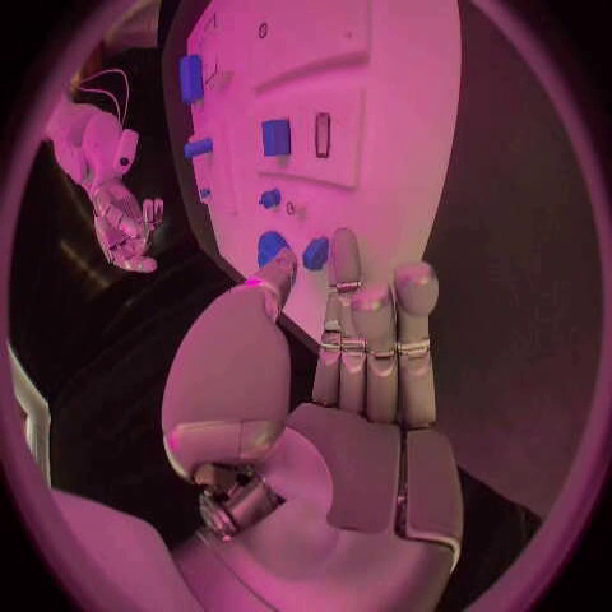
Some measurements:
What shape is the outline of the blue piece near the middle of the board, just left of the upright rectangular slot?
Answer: Roughly square
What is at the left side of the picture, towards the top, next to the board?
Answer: Another robot hand and arm
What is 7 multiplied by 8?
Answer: 56
distance camera the point at (269, 246)
Answer in inches. Just the number.
Answer: 7.2
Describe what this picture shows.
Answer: Under pinkish light, a robot hand reaches toward a pale board with small blue pieces on it, while a second robot hand is visible to the left.
The surface at (161, 269) is how far from the camera in inches? Just the number.
Answer: 38.3
